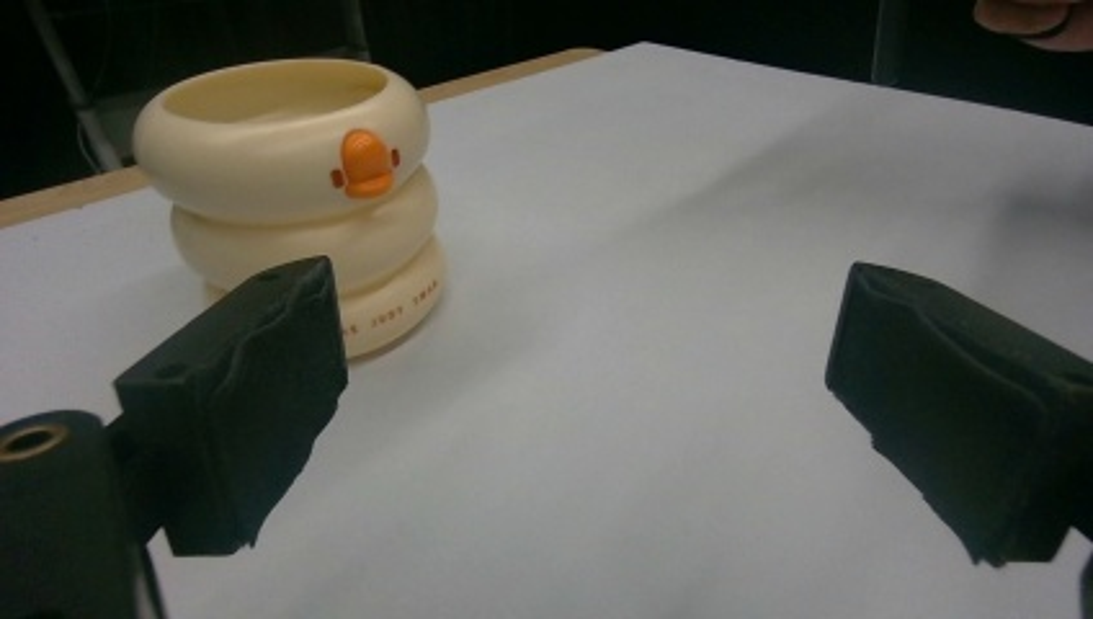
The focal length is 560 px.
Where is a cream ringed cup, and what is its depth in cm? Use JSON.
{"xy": [300, 194], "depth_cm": 17.9}
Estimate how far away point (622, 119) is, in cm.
46.4
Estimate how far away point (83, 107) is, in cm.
129.8
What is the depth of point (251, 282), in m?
0.09
